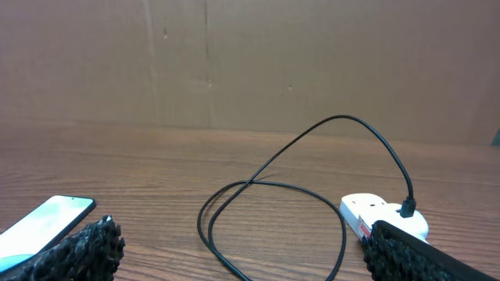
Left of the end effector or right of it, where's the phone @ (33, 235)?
left
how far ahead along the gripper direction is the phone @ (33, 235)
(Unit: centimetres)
16.5
